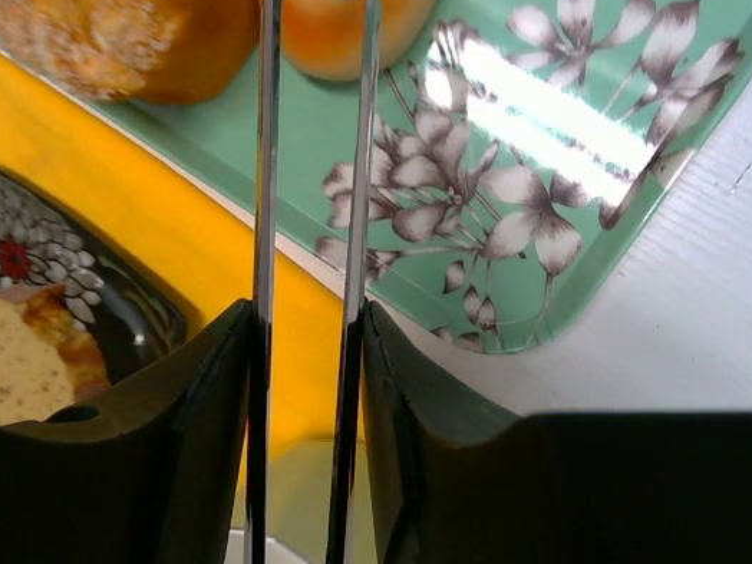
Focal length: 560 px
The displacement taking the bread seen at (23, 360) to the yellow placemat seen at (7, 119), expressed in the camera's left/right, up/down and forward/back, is 2 cm left, 15 cm up and 2 cm forward.
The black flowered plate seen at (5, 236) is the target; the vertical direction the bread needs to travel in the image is up.
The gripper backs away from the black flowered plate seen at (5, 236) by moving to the right.
